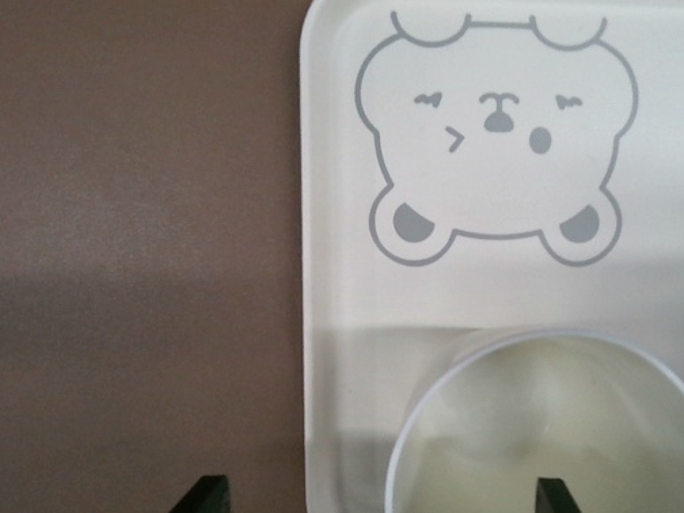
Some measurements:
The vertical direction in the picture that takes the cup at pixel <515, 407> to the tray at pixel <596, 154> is up.
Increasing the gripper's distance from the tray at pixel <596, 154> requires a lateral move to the left.
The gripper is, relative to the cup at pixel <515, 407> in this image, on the left.
